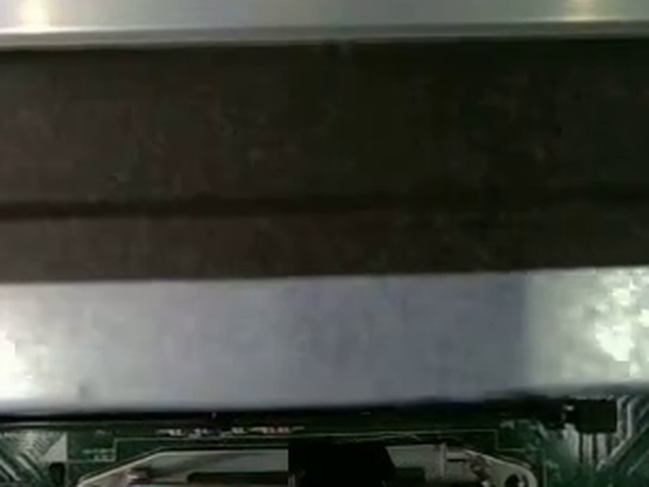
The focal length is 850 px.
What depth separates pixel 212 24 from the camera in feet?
0.728

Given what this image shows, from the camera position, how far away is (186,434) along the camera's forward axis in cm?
19.4

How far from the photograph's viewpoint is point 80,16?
21.9 cm

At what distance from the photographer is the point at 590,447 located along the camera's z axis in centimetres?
20.0

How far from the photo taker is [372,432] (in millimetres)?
197

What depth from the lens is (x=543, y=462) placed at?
0.199m

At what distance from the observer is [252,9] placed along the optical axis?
22.1 centimetres

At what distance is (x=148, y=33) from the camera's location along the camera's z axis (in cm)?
22.1
